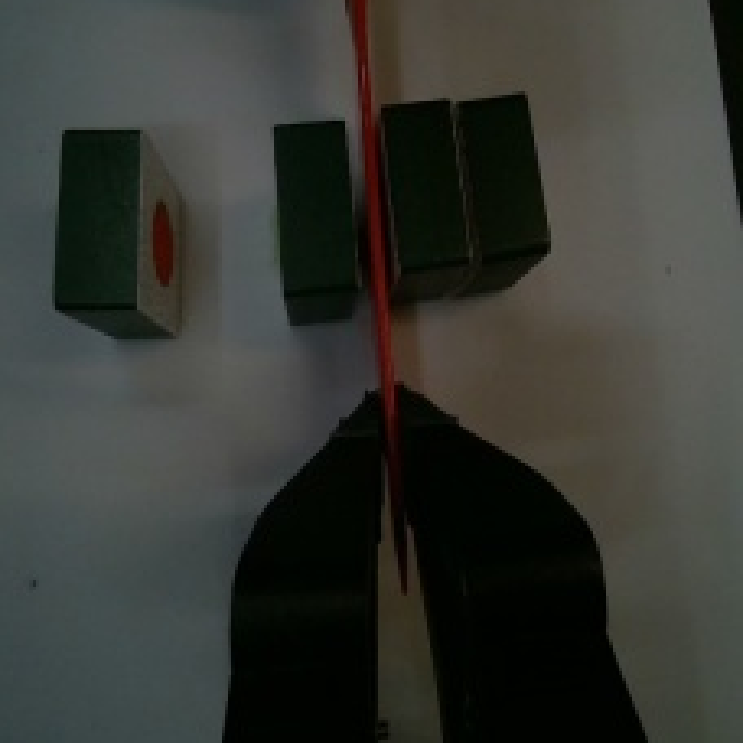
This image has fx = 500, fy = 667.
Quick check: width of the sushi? 16 millimetres.
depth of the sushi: 120 millimetres.
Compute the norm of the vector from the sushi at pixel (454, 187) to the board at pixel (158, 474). 97 millimetres.
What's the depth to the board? 136 millimetres.
